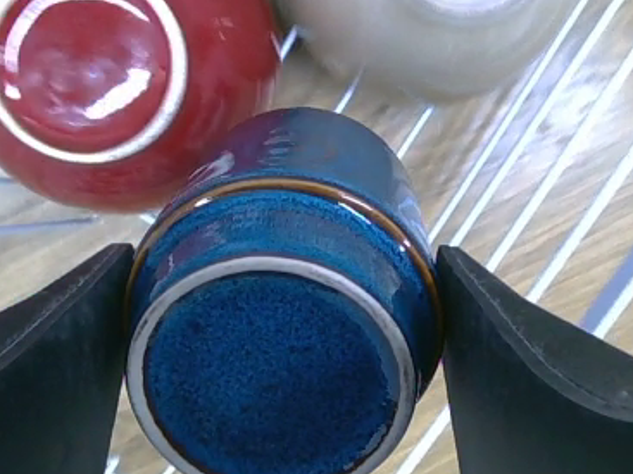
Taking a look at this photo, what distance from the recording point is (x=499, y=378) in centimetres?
9.5

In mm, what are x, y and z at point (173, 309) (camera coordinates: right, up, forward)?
(-24, -12, 112)

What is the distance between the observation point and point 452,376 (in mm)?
127

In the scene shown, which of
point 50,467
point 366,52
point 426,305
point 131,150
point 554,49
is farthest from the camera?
point 554,49

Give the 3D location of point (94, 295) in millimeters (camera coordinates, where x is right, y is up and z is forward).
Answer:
(-38, -10, 116)

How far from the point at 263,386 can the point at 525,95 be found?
0.719 feet

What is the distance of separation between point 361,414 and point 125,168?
0.119 metres

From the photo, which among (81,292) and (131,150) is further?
(131,150)

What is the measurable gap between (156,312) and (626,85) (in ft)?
0.847

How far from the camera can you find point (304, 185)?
123mm

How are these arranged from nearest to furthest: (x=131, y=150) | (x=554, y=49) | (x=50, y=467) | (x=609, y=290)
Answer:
(x=50, y=467), (x=131, y=150), (x=554, y=49), (x=609, y=290)

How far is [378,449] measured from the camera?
4.76 inches

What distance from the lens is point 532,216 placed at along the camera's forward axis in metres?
0.309

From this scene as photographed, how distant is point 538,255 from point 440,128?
7.8 cm

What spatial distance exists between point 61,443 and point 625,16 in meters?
0.281

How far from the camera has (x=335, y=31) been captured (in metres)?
0.222

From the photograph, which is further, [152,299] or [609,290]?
[609,290]

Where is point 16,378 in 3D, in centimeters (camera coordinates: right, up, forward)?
(-3.8, -1.8, 8.7)

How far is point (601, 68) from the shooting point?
0.291m

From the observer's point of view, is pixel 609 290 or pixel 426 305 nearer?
pixel 426 305

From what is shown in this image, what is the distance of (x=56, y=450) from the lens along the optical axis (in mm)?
102

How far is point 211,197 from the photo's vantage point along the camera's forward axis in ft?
0.409
